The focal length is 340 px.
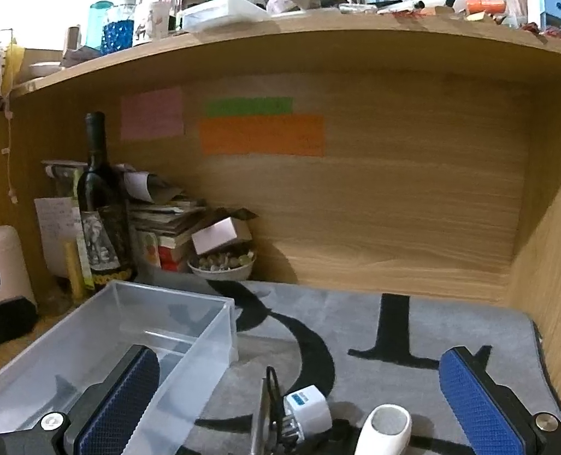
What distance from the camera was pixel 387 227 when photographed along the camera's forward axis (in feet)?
1.664

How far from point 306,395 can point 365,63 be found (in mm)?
388

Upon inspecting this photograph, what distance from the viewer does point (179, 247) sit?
51.0cm

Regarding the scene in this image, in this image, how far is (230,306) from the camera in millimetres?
330

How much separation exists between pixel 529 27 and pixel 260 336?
1.457 feet

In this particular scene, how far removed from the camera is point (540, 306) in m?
0.330

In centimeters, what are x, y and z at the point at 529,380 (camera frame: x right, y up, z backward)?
(27.7, -16.5, -27.1)

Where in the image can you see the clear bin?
(99, 359)

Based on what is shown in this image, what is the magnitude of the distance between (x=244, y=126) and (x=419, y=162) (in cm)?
27.7

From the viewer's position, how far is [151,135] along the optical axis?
58.2 cm

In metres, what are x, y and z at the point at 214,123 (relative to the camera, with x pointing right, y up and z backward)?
(-0.110, 0.176, -0.541)

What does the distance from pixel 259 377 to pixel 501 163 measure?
446 millimetres

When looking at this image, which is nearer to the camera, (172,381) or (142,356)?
(142,356)

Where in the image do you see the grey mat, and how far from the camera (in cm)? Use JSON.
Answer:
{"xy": [416, 332], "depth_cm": 39.0}

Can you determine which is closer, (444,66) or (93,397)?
(93,397)

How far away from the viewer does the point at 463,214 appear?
46.3 cm

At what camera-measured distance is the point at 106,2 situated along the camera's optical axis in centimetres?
41.5

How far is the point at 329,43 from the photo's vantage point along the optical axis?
30.5 centimetres

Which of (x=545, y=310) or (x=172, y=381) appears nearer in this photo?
(x=172, y=381)
